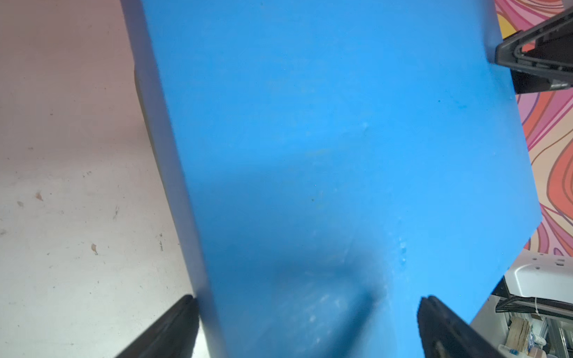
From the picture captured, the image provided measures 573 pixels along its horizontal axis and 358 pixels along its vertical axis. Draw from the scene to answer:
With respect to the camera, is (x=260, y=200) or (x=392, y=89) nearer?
(x=260, y=200)

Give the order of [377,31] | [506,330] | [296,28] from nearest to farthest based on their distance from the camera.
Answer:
[296,28] → [377,31] → [506,330]

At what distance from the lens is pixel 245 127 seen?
0.082 m

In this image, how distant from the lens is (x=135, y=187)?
26.9 cm

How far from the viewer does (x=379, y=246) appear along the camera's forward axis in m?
0.109

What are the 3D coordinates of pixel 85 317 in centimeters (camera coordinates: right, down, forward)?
(-18.9, 12.2, 23.9)

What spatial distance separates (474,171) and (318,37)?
0.491ft

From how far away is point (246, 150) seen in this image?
8.2 centimetres

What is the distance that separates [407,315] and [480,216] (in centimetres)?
10.1

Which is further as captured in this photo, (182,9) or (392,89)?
(392,89)

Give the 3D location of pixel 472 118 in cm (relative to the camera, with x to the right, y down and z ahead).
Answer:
(14.3, -4.3, 16.9)

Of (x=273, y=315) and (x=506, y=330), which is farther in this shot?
(x=506, y=330)

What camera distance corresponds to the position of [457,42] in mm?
166

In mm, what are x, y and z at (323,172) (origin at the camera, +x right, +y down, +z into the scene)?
(15, -3, 96)

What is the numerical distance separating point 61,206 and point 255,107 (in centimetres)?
25.9

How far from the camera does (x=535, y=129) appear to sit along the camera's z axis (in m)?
0.526

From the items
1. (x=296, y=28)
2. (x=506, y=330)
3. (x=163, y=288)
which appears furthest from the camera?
(x=506, y=330)

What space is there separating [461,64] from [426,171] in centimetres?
9.9

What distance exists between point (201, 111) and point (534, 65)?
0.906 ft

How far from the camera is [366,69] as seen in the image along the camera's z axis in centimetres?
11.3

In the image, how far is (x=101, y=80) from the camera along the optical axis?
26.6 cm

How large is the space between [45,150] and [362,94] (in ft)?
0.960

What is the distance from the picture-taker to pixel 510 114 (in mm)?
210
